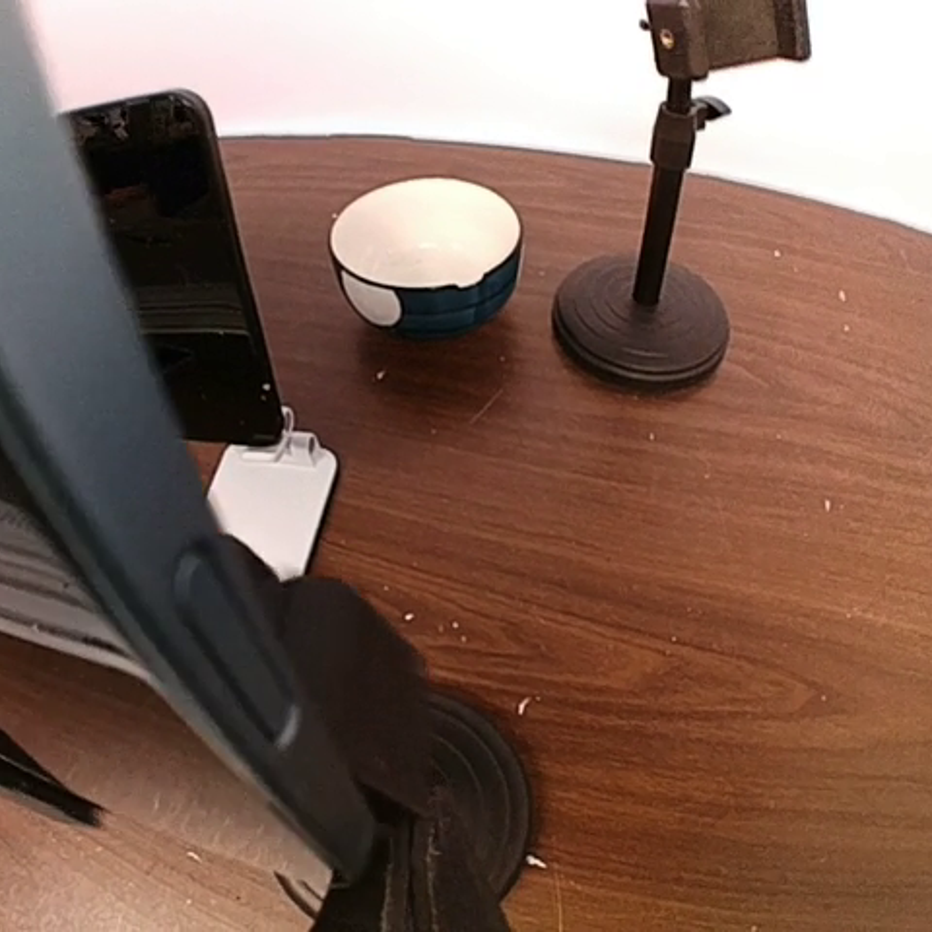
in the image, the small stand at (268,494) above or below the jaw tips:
above
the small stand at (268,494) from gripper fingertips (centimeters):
26.1
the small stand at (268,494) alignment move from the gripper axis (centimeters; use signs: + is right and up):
-7.0, -6.5
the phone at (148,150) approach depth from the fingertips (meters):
0.146
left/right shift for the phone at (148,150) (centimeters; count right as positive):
-8.2
